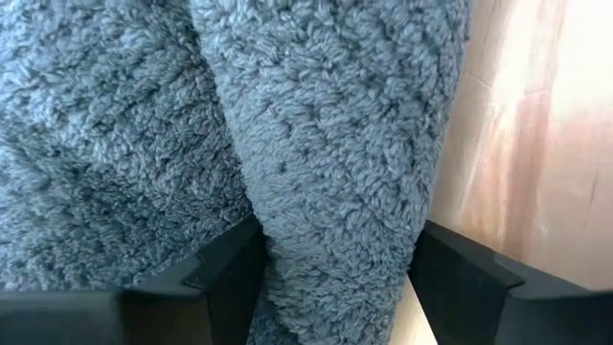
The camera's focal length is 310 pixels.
Estimate the distance between the camera and the spot at pixel 176,202. Report lengths in centimeters. Round it.

Approximately 10 centimetres

What is the distance between the spot at pixel 176,202 and the spot at pixel 522,192, measured point to point in centimeters? Round it.

Approximately 11 centimetres

Not the pixel distance, the real one: how far is the spot at pixel 109,106 from the spot at pixel 574,114 in centimeters? Round it.

Approximately 14 centimetres

The spot at pixel 352,94 to the spot at pixel 505,137, how far in centimeters? Round it.

Approximately 5 centimetres

So how far away from us is the spot at pixel 352,94 in this picture in centimeters? Round it.

Approximately 7 centimetres

Camera distance of the spot at pixel 522,192 in centimeters? Round it.

Approximately 9 centimetres

